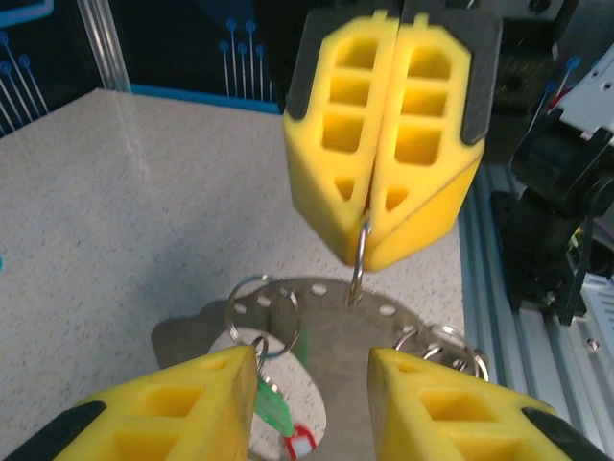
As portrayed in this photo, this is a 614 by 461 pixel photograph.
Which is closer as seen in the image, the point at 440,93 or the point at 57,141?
the point at 440,93

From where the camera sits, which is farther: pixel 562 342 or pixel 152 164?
pixel 152 164

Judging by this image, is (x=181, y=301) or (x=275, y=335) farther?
(x=181, y=301)

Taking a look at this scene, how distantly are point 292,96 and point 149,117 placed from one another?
0.647 metres

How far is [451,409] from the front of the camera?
0.072 metres

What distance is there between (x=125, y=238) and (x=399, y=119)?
40.7 cm

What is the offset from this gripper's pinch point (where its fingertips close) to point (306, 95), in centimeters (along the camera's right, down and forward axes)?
(-0.1, -6.9, 0.4)

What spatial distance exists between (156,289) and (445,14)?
0.350 meters

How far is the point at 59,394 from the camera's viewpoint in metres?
0.289

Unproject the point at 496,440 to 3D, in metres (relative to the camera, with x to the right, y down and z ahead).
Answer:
(0.029, 0.033, 0.057)

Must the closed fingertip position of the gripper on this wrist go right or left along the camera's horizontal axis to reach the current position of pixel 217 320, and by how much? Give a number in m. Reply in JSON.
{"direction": "left", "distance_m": 0.084}

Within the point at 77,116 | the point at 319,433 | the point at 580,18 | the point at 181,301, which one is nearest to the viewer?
the point at 319,433

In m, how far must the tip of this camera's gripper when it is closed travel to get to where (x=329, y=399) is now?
0.223

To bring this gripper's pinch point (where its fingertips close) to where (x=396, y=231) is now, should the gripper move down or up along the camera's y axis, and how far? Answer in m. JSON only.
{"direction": "up", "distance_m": 0.034}

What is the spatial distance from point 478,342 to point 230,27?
2.133 ft

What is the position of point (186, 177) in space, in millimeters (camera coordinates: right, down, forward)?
(-168, -74, 522)

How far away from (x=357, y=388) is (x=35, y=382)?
0.258 meters

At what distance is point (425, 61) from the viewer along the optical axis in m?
0.098

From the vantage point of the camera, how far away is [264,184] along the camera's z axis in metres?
0.514

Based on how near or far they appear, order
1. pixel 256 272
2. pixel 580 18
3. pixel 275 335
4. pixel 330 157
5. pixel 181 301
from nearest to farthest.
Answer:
pixel 330 157, pixel 275 335, pixel 181 301, pixel 256 272, pixel 580 18

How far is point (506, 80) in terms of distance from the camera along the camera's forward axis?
127mm

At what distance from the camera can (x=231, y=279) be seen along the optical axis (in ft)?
1.261

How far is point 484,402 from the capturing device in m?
0.065

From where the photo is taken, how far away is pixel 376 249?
0.286ft

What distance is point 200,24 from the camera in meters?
0.688

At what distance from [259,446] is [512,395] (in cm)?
24.5

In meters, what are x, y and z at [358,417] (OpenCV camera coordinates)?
(0.039, 0.142, 0.282)
